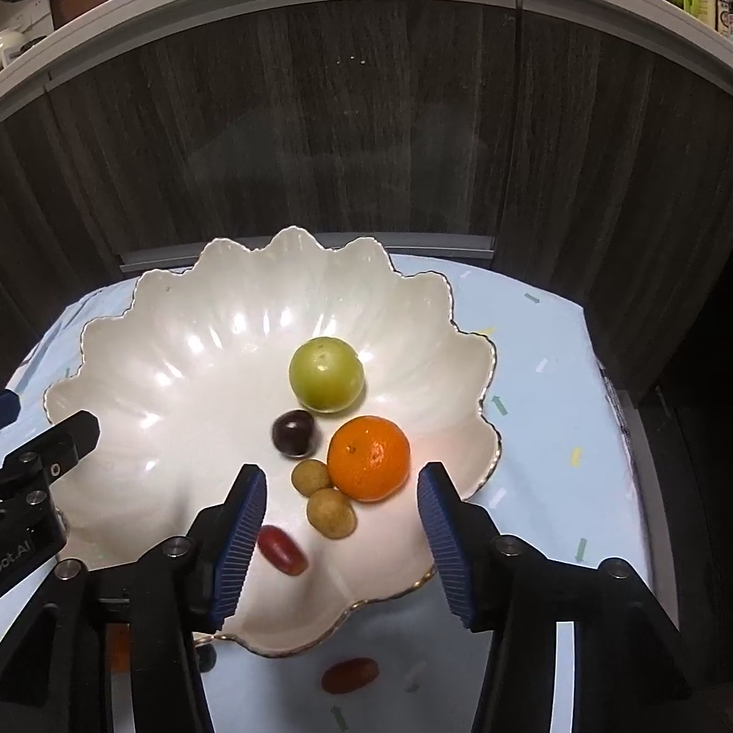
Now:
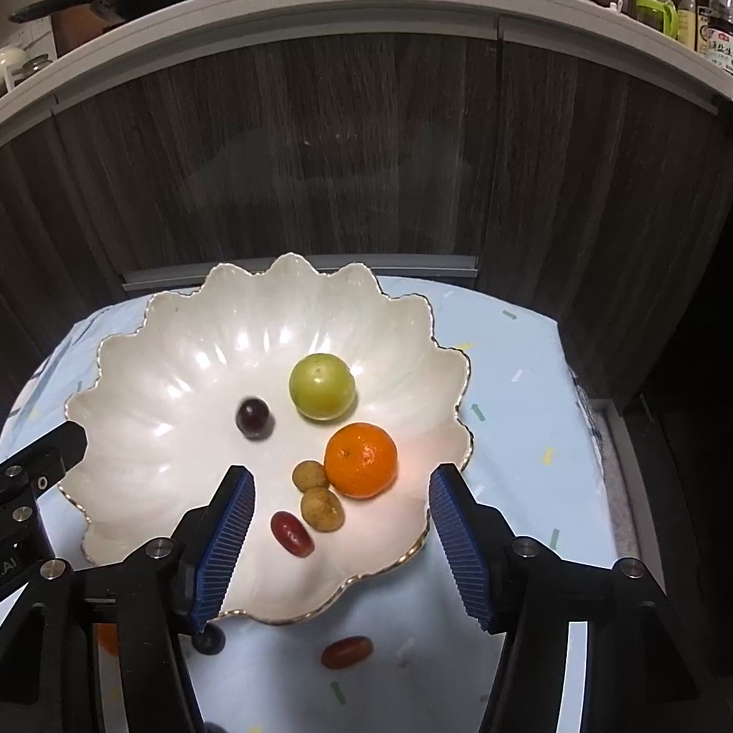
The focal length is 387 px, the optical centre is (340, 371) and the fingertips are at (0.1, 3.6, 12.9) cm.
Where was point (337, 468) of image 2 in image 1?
[342, 466]
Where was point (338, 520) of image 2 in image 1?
[352, 524]
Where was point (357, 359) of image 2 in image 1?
[366, 344]
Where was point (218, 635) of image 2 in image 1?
[209, 656]
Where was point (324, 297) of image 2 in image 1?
[329, 274]
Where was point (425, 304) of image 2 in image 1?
[444, 282]
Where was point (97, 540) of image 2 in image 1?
[78, 546]
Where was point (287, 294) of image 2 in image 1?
[289, 271]
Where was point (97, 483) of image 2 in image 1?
[76, 481]
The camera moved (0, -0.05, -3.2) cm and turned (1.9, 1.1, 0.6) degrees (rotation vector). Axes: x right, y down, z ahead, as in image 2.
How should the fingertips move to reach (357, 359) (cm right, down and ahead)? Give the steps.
Same point in image 1: (366, 344)
Lens distortion: small
Corrected for the turn = (366, 344) rotated by (-1.9, -1.1, -0.6) degrees = (358, 357)
Parallax in y = 357 - 359 = -2 px, too small to triangulate
Depth by eye ≈ 31.2 cm
Right of the camera = (x - centre x) × depth / focal length = (357 - 340) × 31.2 / 387 = 1.4 cm
Down from the camera = (y - centre y) × depth / focal length = (359 - 371) × 31.2 / 387 = -1.0 cm
Offset = (right, down, depth) - fingertips = (1.4, -1.0, 31.2) - (0.1, 3.6, 12.9) = (1.3, -4.6, 18.3) cm
Between the fingers? no
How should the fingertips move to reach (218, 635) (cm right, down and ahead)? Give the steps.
Same point in image 1: (209, 656)
Lens distortion: too large to triangulate
Depth by eye ≈ 18.8 cm
Right of the camera ≈ -7.6 cm
Down from the camera ≈ 16.2 cm
Offset = (right, down, depth) - fingertips = (-7.6, 16.2, 18.8) - (0.1, 3.6, 12.9) = (-7.7, 12.6, 5.9) cm
Between the fingers? no
